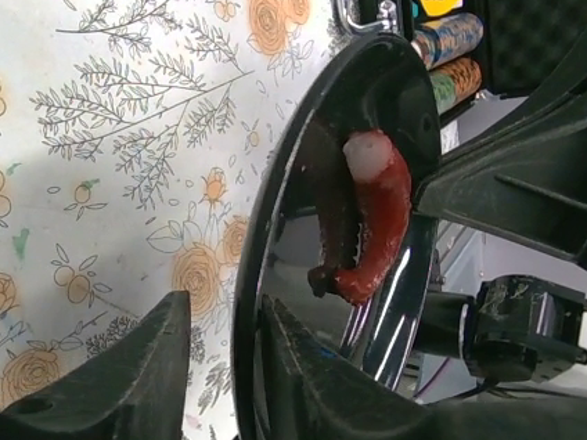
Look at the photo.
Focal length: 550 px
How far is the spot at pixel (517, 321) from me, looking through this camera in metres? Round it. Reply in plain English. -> Approximately 0.47 meters.
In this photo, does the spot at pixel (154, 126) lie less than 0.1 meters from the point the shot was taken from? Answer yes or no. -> No
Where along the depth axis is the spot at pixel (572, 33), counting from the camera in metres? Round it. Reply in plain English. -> Roughly 0.59 meters from the viewpoint.
